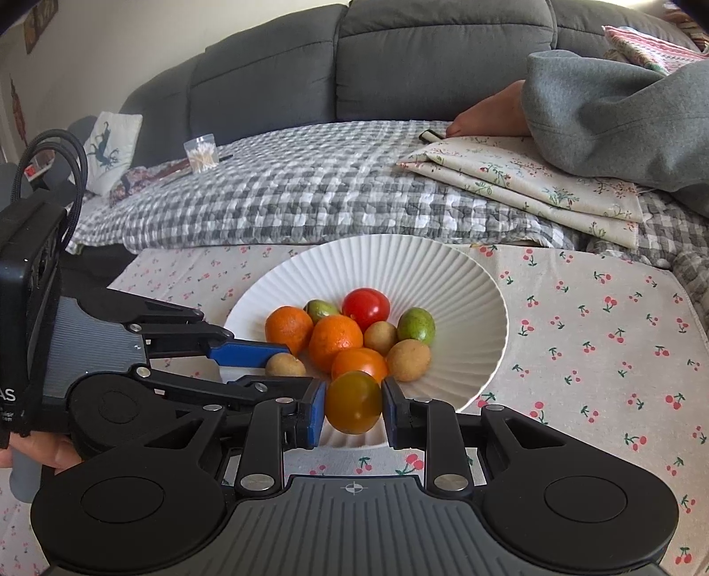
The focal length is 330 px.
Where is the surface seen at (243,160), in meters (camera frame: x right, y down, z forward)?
(-0.235, -0.305, 0.617)

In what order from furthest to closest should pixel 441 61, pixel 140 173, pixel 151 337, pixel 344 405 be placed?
pixel 140 173 → pixel 441 61 → pixel 151 337 → pixel 344 405

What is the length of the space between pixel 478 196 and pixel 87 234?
3.051 feet

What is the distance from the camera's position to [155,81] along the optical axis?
3.283 feet

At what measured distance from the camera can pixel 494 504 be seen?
0.158 ft

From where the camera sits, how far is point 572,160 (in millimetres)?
323

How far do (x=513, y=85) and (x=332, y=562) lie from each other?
60.3 cm

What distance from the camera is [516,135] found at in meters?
0.436

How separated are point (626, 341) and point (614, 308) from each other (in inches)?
1.52

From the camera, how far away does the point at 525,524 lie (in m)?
0.041

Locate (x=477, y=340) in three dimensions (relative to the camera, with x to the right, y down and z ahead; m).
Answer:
(0.083, 0.023, 0.214)

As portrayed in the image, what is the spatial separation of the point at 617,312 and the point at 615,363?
56mm

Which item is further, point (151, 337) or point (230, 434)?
point (151, 337)

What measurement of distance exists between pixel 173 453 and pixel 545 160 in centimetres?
51.0

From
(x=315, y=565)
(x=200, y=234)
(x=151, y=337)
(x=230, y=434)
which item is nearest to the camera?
(x=315, y=565)

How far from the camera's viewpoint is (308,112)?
32.30 inches

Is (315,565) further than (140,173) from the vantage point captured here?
No

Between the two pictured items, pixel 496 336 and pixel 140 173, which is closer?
pixel 496 336

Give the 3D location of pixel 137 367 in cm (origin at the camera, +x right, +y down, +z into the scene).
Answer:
(-10.4, 2.9, 13.2)

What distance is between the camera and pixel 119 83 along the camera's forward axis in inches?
43.79

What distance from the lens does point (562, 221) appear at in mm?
297

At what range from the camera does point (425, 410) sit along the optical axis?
0.095 meters

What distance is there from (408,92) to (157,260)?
0.666 m
